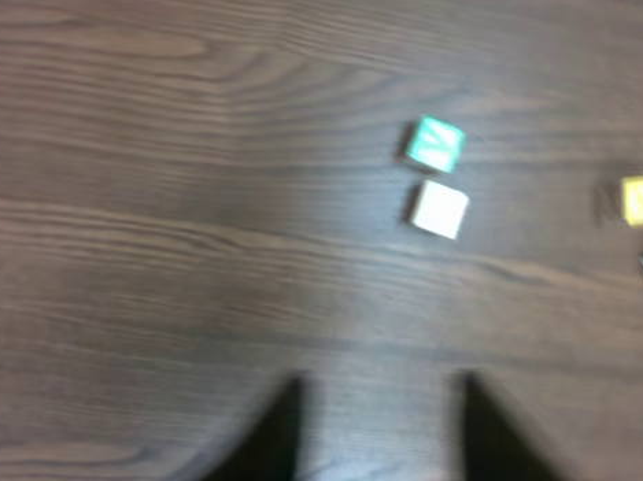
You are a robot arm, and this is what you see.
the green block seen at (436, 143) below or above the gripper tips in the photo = Above.
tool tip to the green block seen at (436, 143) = 8.6 inches.
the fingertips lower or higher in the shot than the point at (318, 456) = Higher.
